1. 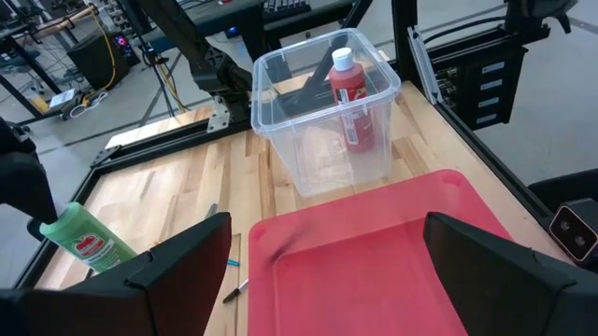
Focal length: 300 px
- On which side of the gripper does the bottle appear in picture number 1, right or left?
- left
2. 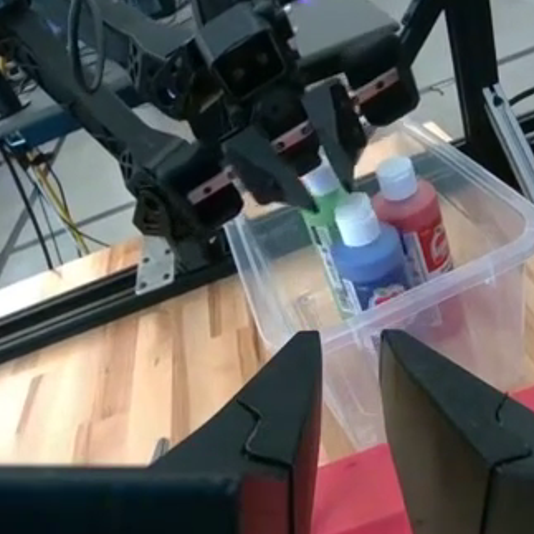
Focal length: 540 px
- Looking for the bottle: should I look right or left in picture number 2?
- right
